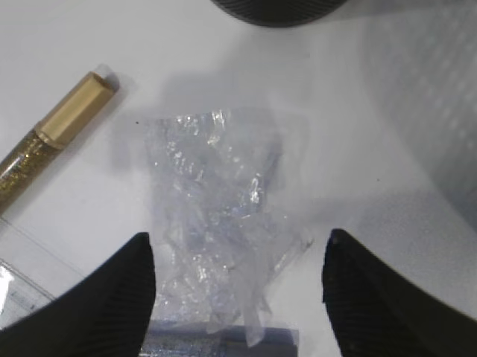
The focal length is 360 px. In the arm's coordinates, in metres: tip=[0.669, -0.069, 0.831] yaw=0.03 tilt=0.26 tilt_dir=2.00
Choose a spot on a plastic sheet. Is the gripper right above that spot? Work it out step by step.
Plastic sheet: pixel (224, 242)
Where the gripper would land: (243, 208)
Error right in the picture ≈ -0.007 m
Error up in the picture ≈ -0.015 m
Picture right, in the arm's axes = (cos(yaw), sin(yaw)) = (cos(0.03), sin(0.03)) = (1.000, 0.030)
Picture up, in the arm's axes = (-sin(yaw), cos(yaw)) = (-0.030, 1.000)
Move = error right × picture right + error up × picture up = -0.007 × (1.000, 0.030) + (-0.015) × (-0.030, 1.000) = (-0.007, -0.015) m
Goal = tip + move = (0.669, -0.069) + (-0.007, -0.015) = (0.662, -0.084) m
Length of the move = √((-0.007)² + (-0.015)²) = 0.017 m
Lined up (within 0.02 m)? 0.017 < 0.02, so yes
